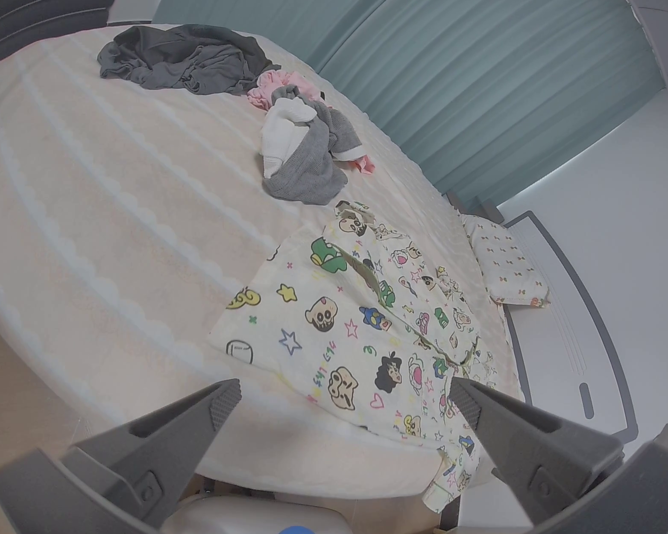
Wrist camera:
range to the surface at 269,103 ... 0.409 meters
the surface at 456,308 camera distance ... 0.520 meters
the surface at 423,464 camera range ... 0.234 meters
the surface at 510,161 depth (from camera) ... 1.296 meters
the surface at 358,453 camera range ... 0.196 meters
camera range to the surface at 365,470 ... 0.192 meters
